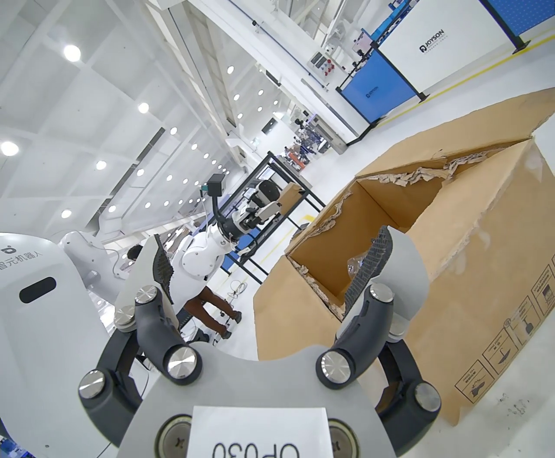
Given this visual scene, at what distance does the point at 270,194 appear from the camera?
50.8cm

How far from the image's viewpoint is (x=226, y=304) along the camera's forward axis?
2736 mm

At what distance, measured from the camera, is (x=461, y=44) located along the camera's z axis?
200.0 centimetres

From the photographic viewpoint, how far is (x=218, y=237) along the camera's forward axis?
0.476 m
